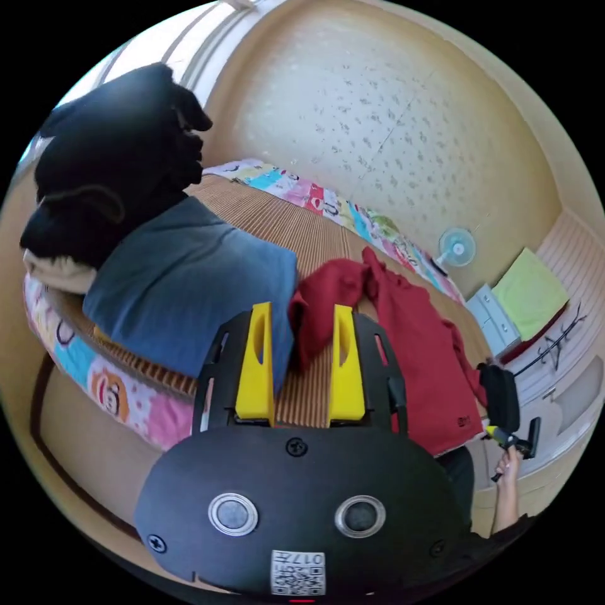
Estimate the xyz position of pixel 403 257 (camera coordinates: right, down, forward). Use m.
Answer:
(0.630, -0.326, 1.026)

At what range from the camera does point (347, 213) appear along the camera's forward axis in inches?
40.78

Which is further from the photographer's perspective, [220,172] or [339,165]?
[339,165]

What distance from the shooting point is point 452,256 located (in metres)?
1.250

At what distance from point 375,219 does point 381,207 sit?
0.837ft

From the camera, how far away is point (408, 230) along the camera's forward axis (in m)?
1.436

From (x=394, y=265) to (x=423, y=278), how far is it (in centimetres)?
30.2

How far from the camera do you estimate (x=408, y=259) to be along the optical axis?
1.042 meters

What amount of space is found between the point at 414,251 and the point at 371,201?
57.5cm

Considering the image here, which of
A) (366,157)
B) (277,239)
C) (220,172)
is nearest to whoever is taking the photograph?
(277,239)

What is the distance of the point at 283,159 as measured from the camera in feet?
3.759

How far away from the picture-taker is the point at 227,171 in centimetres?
73.2

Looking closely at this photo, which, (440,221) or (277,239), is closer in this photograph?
(277,239)

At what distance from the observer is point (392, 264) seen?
0.812 meters

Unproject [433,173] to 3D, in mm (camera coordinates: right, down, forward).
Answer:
(1101, -1160, 1018)

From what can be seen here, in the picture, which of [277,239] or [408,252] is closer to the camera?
[277,239]

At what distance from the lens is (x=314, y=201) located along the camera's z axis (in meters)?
0.901

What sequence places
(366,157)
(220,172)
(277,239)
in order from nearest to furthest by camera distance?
(277,239), (220,172), (366,157)

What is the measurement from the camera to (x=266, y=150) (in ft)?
3.577

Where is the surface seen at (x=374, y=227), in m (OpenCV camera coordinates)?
(0.491, -0.572, 1.141)

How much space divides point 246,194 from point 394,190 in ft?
4.226

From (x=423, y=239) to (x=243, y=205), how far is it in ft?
5.570

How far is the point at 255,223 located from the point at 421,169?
1.552 metres
